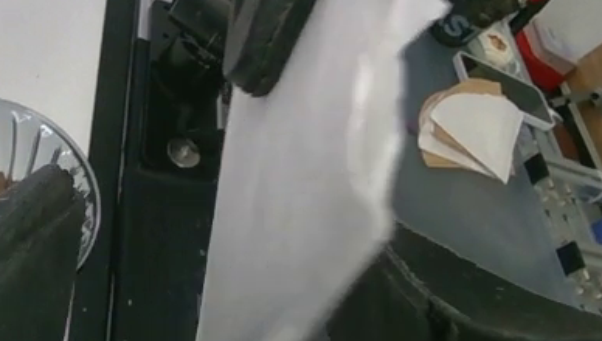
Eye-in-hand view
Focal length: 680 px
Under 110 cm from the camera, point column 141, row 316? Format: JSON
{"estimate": true}
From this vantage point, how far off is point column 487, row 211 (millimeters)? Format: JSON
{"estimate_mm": 772}
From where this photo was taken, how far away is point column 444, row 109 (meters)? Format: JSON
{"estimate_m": 0.795}
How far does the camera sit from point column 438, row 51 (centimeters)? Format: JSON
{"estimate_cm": 89.1}
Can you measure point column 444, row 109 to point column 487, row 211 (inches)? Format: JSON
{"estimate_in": 4.8}
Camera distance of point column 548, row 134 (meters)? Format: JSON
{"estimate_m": 0.906}
